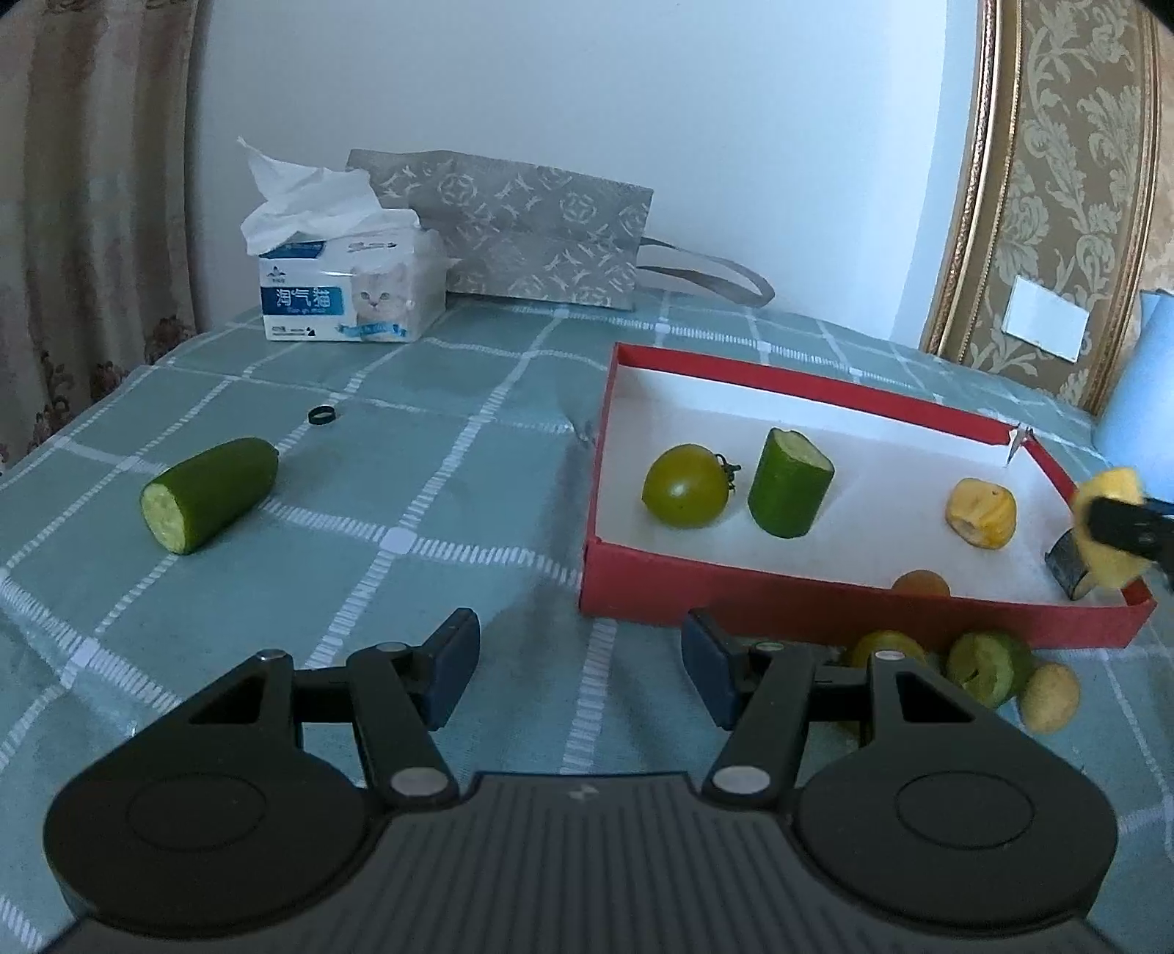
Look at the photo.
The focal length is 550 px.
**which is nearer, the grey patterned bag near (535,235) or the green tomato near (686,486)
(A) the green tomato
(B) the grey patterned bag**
(A) the green tomato

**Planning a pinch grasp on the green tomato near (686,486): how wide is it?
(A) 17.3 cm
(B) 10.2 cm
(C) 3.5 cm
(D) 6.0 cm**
(C) 3.5 cm

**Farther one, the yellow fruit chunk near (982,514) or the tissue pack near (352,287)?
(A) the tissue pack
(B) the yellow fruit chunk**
(A) the tissue pack

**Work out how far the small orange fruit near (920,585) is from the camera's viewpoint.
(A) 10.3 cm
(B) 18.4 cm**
(B) 18.4 cm

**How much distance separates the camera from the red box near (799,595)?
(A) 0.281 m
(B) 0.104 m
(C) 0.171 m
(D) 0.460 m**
(C) 0.171 m

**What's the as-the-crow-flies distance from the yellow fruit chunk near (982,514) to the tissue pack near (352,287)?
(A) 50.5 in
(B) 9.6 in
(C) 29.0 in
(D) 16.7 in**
(D) 16.7 in

